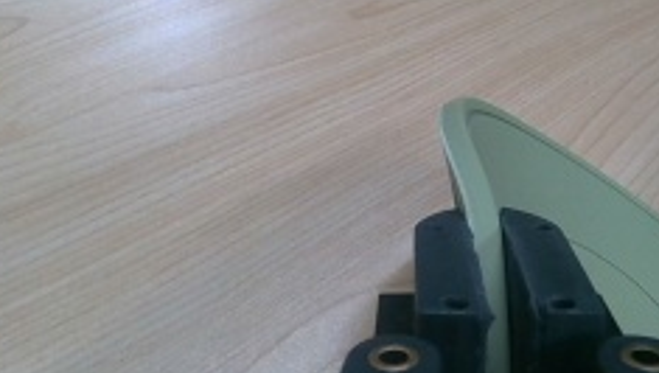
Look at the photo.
Operator: Find the depth of point (18, 141).
Options: 0.102 meters | 0.195 meters | 0.053 meters | 0.028 meters
Robot: 0.195 meters
Operator: the depth at point (12, 124)?
Options: 0.198 meters | 0.131 meters
Robot: 0.198 meters
Operator: For my depth test, please say which of point (520, 307) and point (138, 284) is the farther object.
Options: point (138, 284) | point (520, 307)
Robot: point (138, 284)
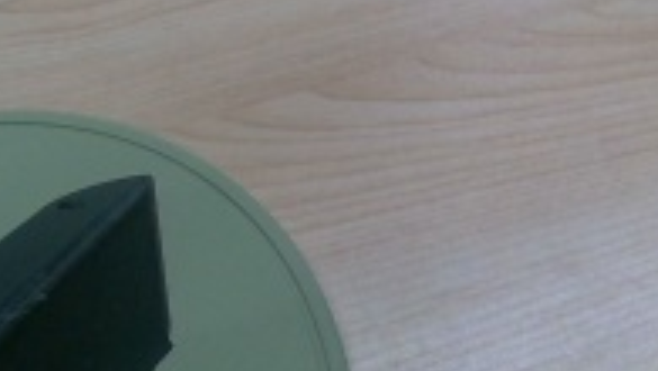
Operator: Find the depth of point (15, 62).
Options: 0.122 meters | 0.196 meters | 0.076 meters | 0.047 meters
Robot: 0.196 meters
Operator: the depth at point (150, 11)?
Options: 0.204 meters | 0.650 meters | 0.364 meters | 0.114 meters
Robot: 0.204 meters
Operator: For my depth test, please say which of point (308, 355) and point (386, 79) is the farther object.
Options: point (308, 355) | point (386, 79)
Robot: point (386, 79)
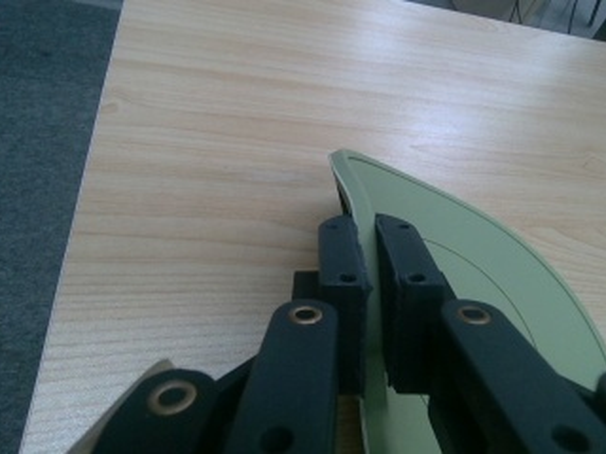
Operator: Find the depth of point (33, 335).
Options: 0.747 meters | 0.479 meters
Robot: 0.747 meters
Operator: the depth at point (57, 371)?
Options: 0.088 meters | 0.128 meters | 0.187 meters | 0.061 meters
Robot: 0.128 meters
Operator: For my depth test, please say which of point (19, 246) and point (355, 91) is the farther object.
Options: point (355, 91) | point (19, 246)
Robot: point (19, 246)
